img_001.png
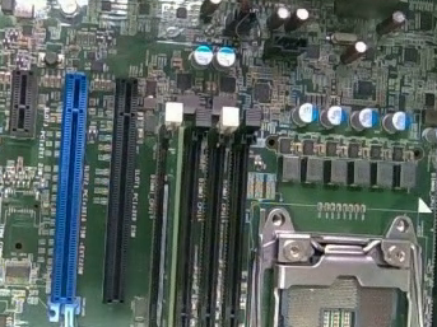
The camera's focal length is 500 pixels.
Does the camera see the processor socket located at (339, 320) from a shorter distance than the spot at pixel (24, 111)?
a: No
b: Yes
a
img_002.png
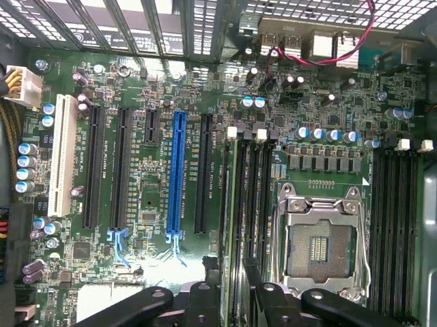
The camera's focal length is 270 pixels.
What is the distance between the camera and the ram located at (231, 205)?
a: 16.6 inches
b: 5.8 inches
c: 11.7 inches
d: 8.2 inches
d
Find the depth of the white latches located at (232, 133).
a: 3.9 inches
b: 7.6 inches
b
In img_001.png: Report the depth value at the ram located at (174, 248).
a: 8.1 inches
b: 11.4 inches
a
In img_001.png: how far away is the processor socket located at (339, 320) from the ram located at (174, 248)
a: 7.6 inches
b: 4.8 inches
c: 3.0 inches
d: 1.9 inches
c
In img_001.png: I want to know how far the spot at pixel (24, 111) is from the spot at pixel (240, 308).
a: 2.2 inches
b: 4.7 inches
b
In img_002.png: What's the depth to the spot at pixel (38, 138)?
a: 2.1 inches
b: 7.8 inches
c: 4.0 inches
b
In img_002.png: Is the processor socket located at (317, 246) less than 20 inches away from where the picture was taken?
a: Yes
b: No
a
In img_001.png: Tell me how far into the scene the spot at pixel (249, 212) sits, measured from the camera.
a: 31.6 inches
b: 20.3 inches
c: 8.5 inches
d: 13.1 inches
c
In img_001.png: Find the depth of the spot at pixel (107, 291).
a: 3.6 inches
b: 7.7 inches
b
